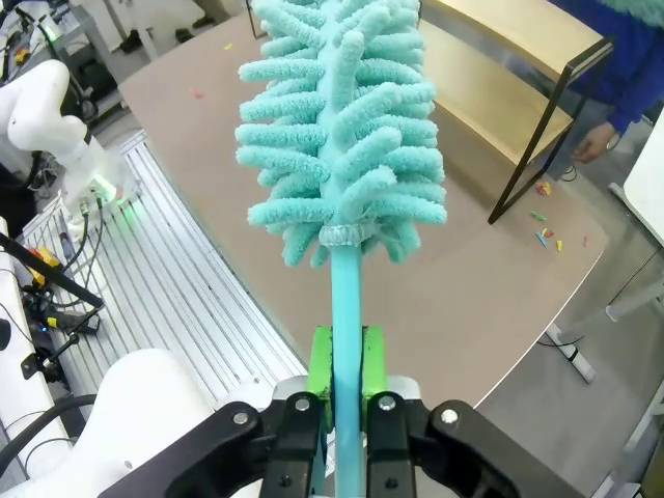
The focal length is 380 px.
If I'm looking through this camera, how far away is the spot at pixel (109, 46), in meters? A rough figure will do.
~2.31 m

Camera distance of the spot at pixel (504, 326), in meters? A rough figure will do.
~0.56 m

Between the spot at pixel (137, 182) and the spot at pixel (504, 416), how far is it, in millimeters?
~1443 mm

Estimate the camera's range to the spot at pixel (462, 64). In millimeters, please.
~602 mm

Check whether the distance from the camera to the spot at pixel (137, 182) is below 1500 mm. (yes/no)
Yes

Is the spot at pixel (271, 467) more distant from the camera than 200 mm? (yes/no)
No

